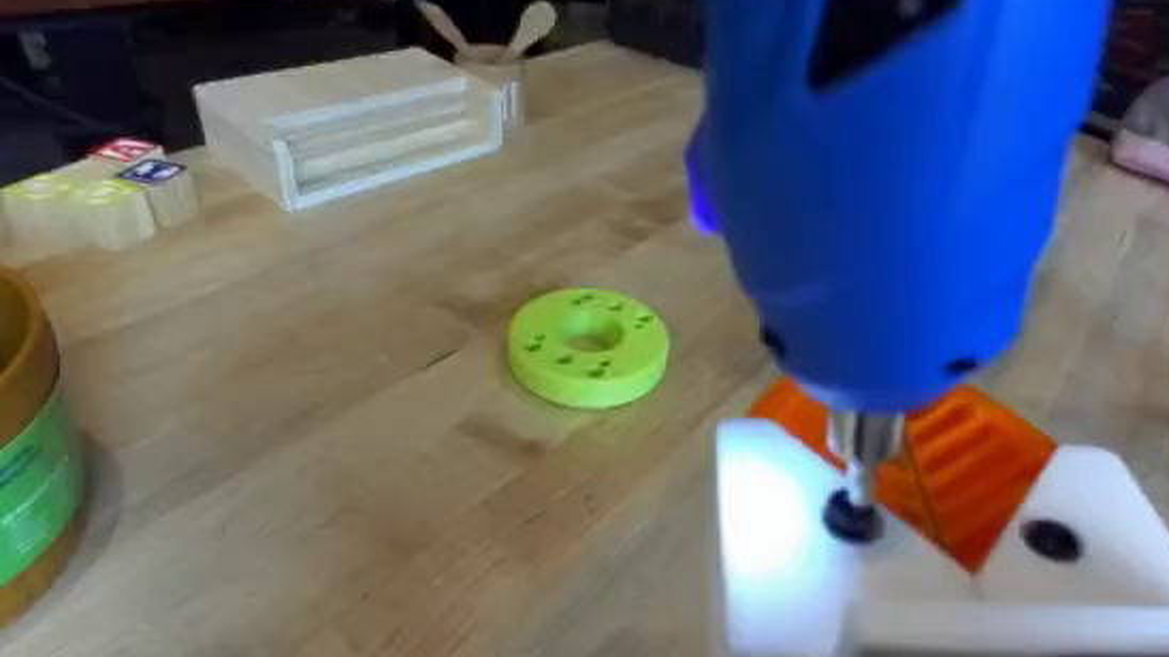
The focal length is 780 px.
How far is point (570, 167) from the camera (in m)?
0.648
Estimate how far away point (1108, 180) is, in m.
0.770
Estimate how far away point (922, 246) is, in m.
0.087
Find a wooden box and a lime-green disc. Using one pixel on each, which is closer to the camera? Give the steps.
Wooden box: at (350, 131), depth ≈ 57.1 cm
Lime-green disc: at (587, 346), depth ≈ 45.0 cm
Comparison: 45.0 < 57.1
Closer: lime-green disc
